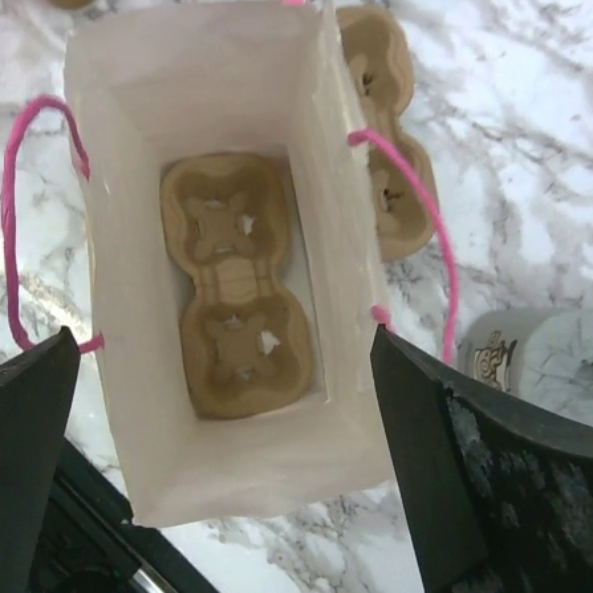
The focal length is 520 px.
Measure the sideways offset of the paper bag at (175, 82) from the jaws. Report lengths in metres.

0.031 m to the left

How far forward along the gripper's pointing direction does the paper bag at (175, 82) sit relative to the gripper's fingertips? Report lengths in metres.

0.189 m

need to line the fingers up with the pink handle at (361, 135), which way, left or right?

right

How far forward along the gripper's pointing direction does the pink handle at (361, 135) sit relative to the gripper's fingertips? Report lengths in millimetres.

105 mm

